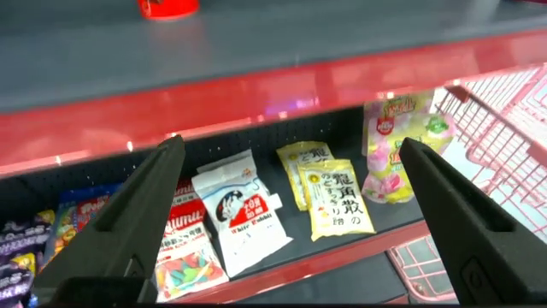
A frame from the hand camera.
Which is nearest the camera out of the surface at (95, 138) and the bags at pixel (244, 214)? the surface at (95, 138)
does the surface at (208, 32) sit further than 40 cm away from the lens no
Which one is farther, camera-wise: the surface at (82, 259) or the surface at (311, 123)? the surface at (311, 123)
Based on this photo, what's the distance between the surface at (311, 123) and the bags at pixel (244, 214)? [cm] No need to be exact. 29 cm
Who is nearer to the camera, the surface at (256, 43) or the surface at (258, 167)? the surface at (256, 43)
